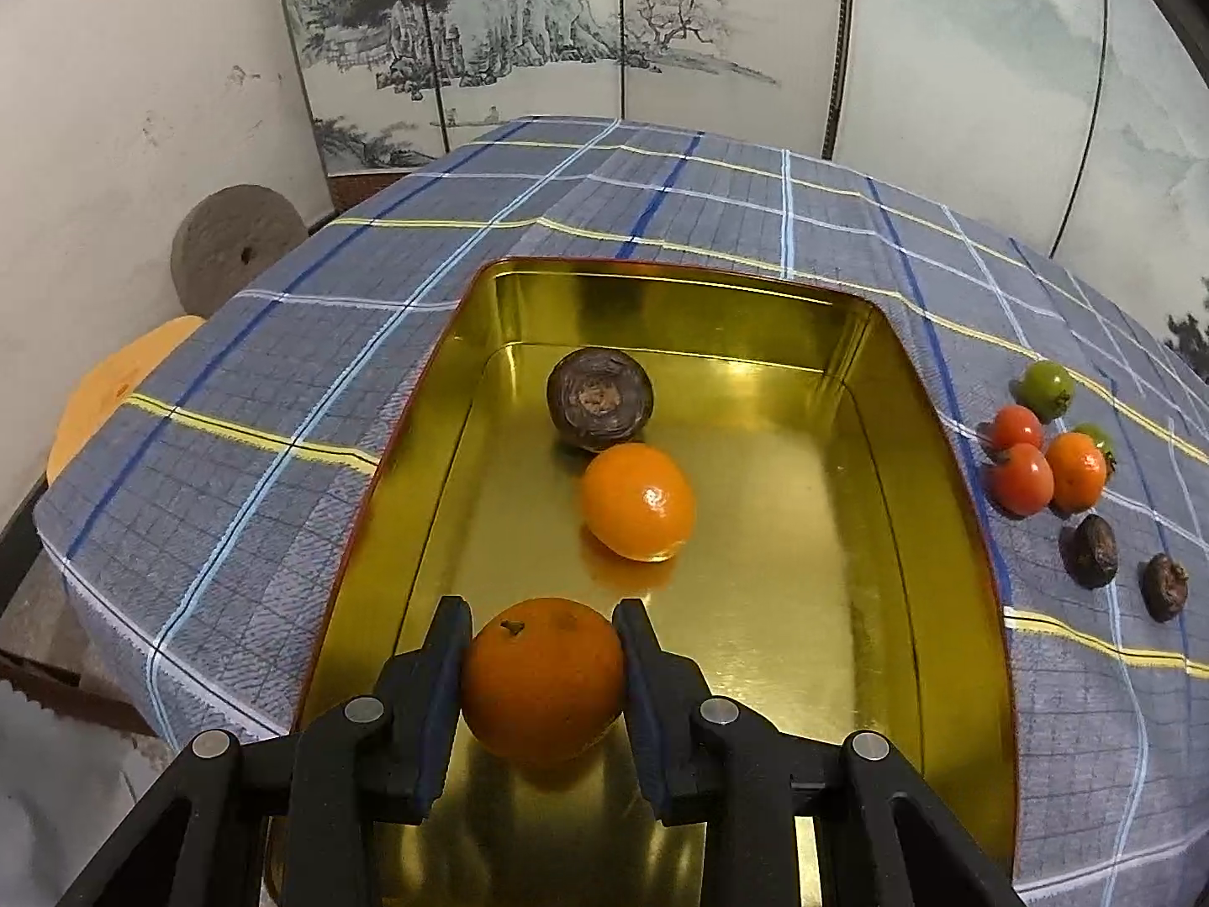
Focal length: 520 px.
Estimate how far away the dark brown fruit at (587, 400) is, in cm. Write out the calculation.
Real span ≈ 4.0 cm
Opposite edges: (550, 414), (649, 378)
Span in pixels = √((649 − 550)² + (414 − 378)²) = 105 px
Depth = focal length × real span / span in pixels = 520 × 4.0 / 105 = 19.8 cm
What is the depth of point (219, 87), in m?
0.938
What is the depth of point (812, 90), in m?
0.603
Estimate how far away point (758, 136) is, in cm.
74.8
